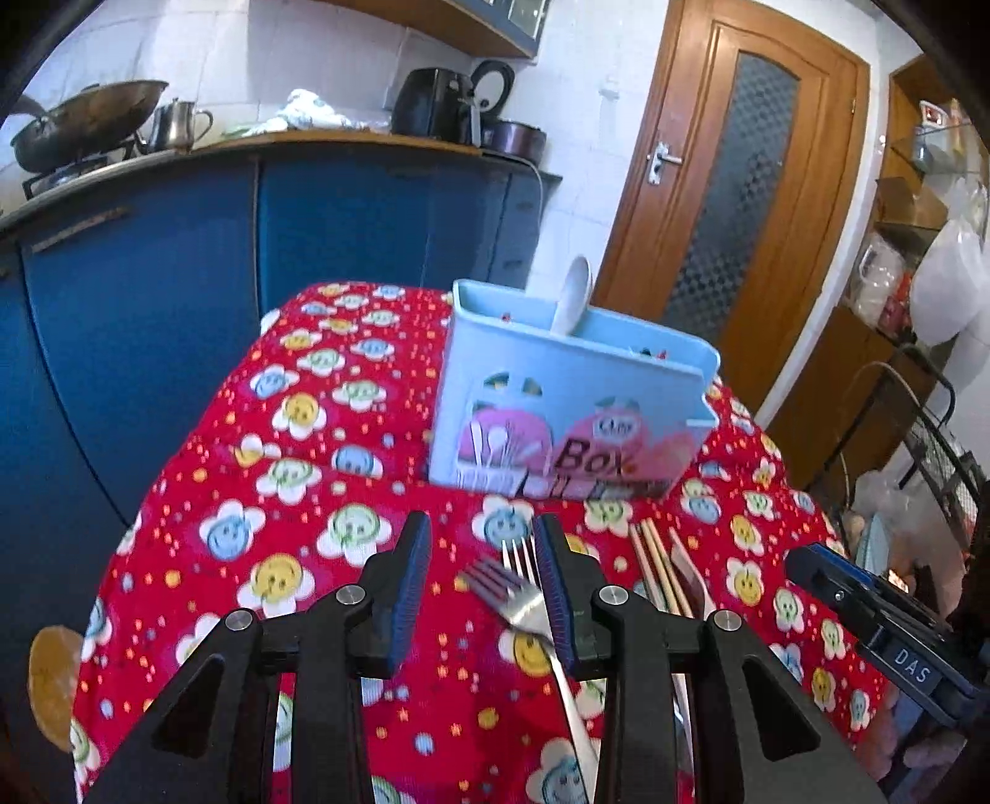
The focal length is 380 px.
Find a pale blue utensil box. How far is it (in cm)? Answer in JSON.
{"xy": [541, 414], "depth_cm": 20.5}
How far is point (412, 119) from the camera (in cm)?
87.3
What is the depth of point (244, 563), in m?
0.163
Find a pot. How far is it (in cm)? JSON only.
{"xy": [510, 138], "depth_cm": 108.3}
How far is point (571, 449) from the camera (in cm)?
22.0
